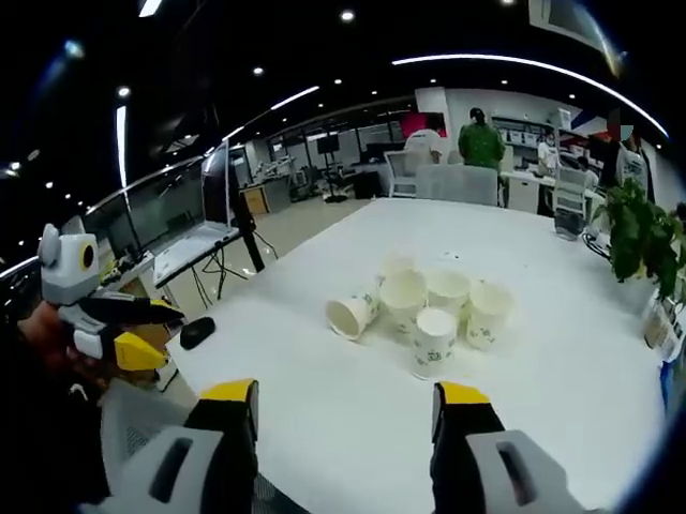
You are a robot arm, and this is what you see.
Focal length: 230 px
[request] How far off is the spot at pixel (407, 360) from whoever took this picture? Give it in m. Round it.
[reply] Roughly 0.3 metres from the viewpoint.
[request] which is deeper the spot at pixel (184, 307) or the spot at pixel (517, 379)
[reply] The more distant is the spot at pixel (184, 307).
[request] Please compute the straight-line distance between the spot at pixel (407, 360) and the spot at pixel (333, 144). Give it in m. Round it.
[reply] About 4.0 metres, straight-line.
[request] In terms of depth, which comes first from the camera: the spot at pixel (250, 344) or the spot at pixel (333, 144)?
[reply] Looks like the spot at pixel (250, 344).
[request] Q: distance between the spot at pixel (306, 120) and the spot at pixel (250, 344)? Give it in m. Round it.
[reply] About 5.6 metres.
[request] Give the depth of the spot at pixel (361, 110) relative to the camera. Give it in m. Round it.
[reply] The camera is 3.9 metres from the spot at pixel (361, 110).
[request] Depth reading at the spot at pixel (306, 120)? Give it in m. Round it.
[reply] It's about 4.4 metres away.
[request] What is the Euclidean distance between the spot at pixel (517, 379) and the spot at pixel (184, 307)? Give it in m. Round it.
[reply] I get 2.5 metres.
